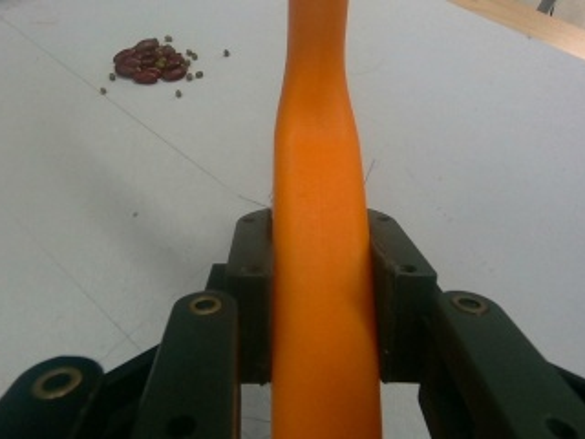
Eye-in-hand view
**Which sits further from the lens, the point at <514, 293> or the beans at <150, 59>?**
My answer is the beans at <150, 59>.

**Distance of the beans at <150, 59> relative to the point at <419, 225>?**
Around 21.4 centimetres, point to point.

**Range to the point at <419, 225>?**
Roughly 22.8 centimetres.

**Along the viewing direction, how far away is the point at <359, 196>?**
Maybe 9.5 centimetres.

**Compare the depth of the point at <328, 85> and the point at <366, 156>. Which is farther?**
That's the point at <366, 156>.

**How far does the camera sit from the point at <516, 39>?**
About 34.6 centimetres from the camera.

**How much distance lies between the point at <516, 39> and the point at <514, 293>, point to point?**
About 24.8 centimetres, straight-line.

